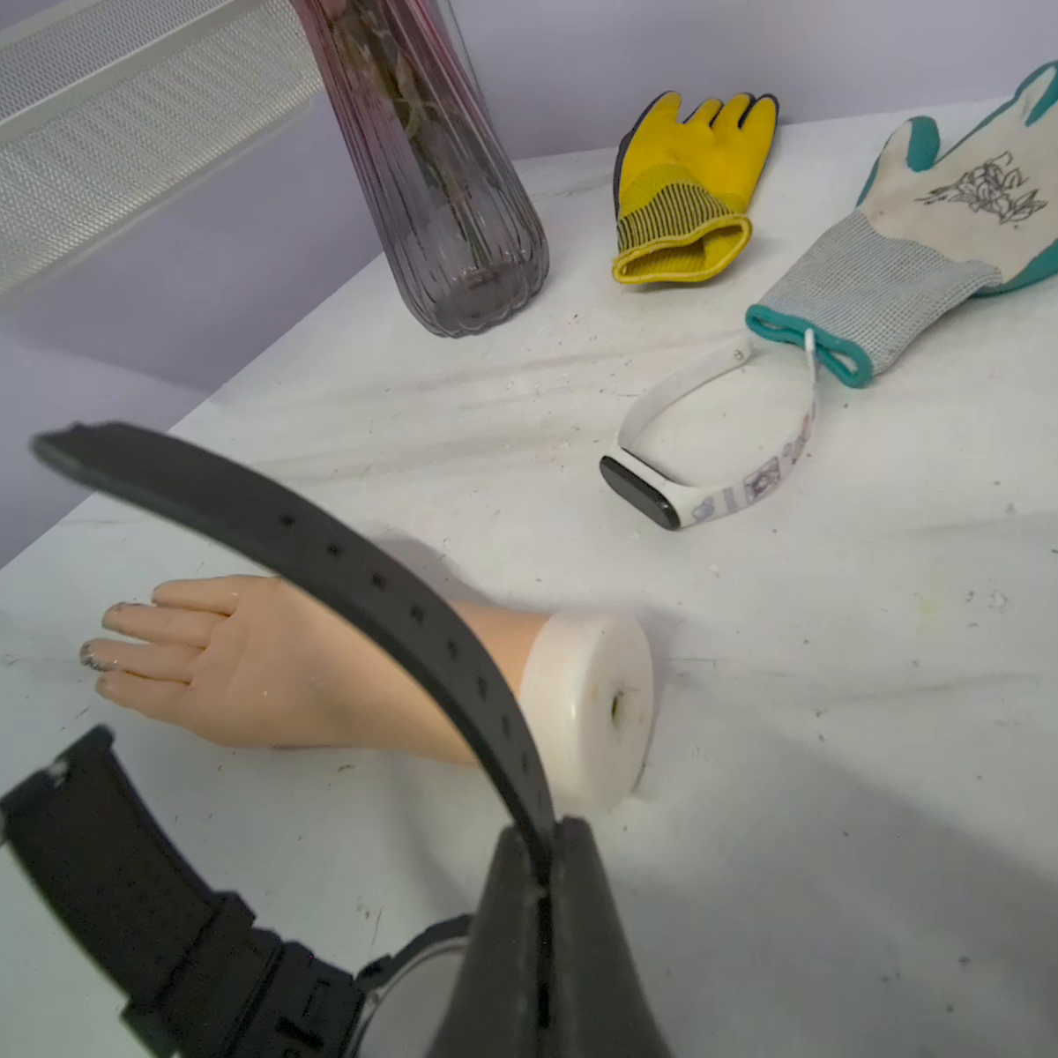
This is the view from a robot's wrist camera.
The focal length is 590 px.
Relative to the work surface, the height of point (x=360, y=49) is 15 centimeters.
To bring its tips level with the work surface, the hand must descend 8 centimeters.
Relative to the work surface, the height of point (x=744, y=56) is 4 centimeters.
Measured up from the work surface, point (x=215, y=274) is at 6 centimeters.
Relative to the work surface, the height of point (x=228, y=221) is 8 centimeters.
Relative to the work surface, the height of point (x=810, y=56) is 3 centimeters.
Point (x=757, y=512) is 0 centimeters above the work surface.
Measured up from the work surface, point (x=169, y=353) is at 3 centimeters.
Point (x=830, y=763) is 0 centimeters above the work surface.
